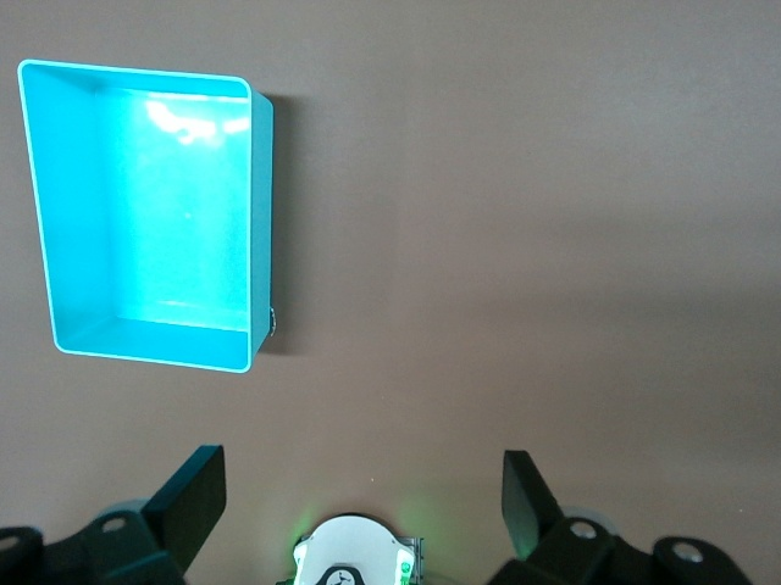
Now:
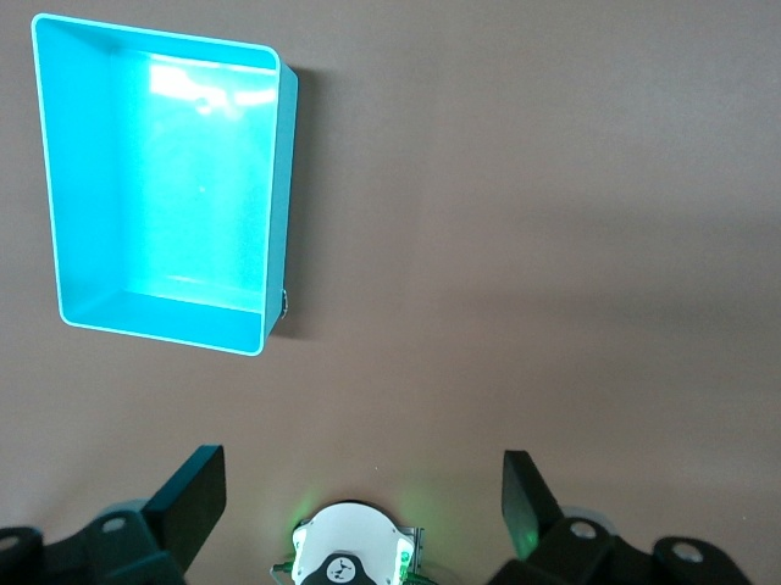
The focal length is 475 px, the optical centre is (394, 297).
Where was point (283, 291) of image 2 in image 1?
[270, 310]
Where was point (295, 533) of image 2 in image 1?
[296, 549]
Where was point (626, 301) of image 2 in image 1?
[604, 300]
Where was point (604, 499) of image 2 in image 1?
[600, 498]
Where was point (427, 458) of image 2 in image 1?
[422, 467]
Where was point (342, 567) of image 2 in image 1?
[341, 579]
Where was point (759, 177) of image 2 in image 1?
[721, 173]
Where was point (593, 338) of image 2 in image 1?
[575, 338]
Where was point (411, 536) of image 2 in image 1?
[412, 547]
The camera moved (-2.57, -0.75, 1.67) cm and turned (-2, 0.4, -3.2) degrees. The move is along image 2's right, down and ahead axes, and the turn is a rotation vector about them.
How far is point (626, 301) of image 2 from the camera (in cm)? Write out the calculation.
In image 1: (604, 300)
Lens distortion: small
With the camera's turn undone = (604, 300) rotated by (2, -0.4, 3.2) degrees = (600, 295)
Parallax in x = 600 - 626 = -26 px
Pixels from centre = 600 - 394 = 206 px
Depth = (focal length * move right - pixels from centre * move ahead) / parallax = (475 * (-2.57) - 206 * 1.67) / (-26) = (-1220.75 - 344.02) / (-26) = -1564.77 / (-26) = 60.2 cm
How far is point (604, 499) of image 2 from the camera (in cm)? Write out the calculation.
In image 1: (600, 498)
Lens distortion: small
With the camera's turn undone = (600, 498) rotated by (2, -0.4, 3.2) degrees = (582, 489)
Parallax in x = 582 - 604 = -22 px
Pixels from centre = 582 - 394 = 188 px
Depth = (focal length * move right - pixels from centre * move ahead) / parallax = (475 * (-2.57) - 188 * 1.67) / (-22) = (-1220.75 - 313.96) / (-22) = -1534.71 / (-22) = 69.8 cm
